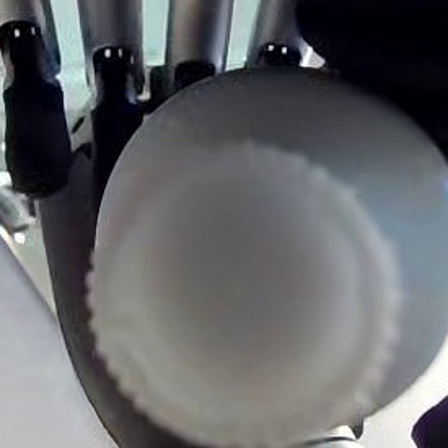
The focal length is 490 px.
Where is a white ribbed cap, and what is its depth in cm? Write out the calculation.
Location: (246, 290)
Edges: (149, 202), (361, 414)
Span in the image = sqrt((361 - 149)**2 + (414 - 202)**2) = 300 px
Physical span ~ 5.8 cm
Distance from the camera = focal length * physical span / span in the image = 490 * 5.8 / 300 = 9.5 cm
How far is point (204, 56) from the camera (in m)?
0.163
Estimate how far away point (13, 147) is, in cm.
15.6
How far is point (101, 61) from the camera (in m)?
0.161
